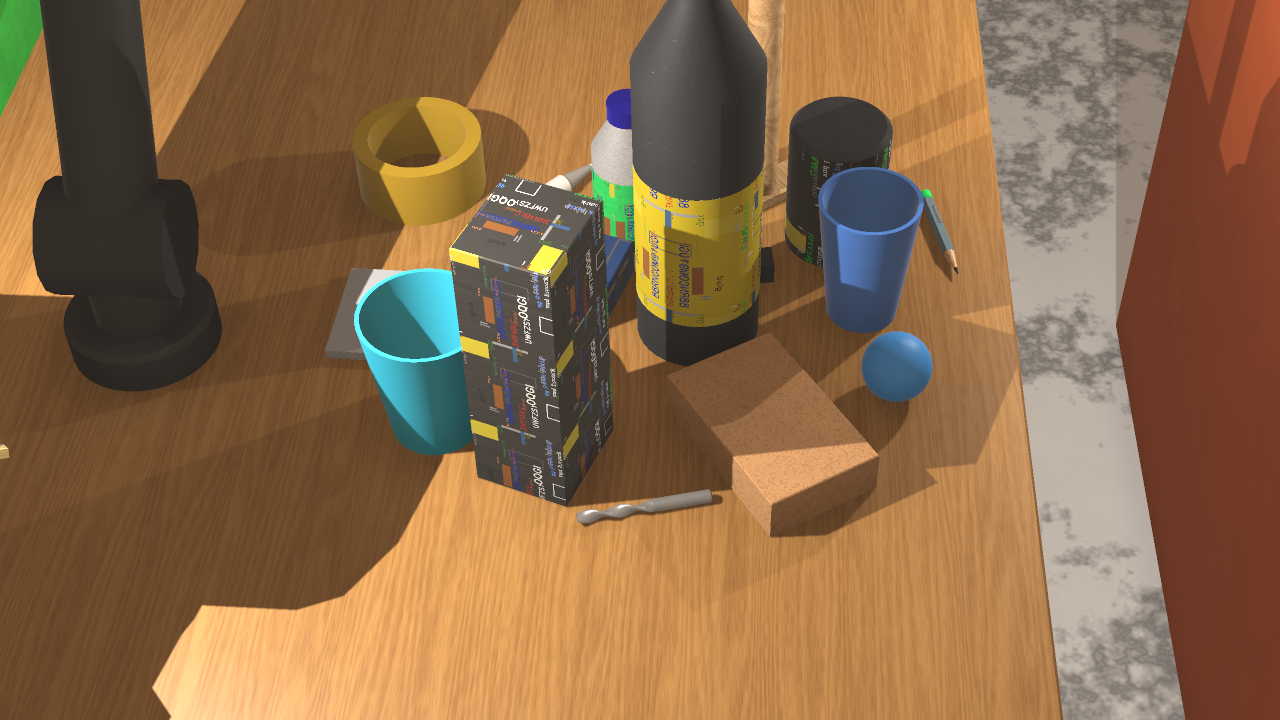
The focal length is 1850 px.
I'd like the distance from the camera to pixel [182, 372]. (in centimetres) No need to be exact. Number only.
131

Check whether pixel [570, 23] lies at a greater depth than pixel [731, 366]. Answer yes or no.
Yes.

How far apart are pixel [182, 372] and the cup seen at [862, 256] in real space, point to point? (in centimetres) No need to be exact. Number only.
48

Estimate how far from the lens the cup seen at [862, 256] is. (in centimetres) No need to be exact. Number only.
128

What is the distance between the camera and pixel [511, 437]? (in centimetres) No need to be exact. Number only.
120

depth of the box seen at [772, 433]
(in centimetres) No need to be exact. Number only.
123

What depth would a depth sensor at the camera report for pixel [734, 309]? (in centimetres) No need to be exact. Number only.
129

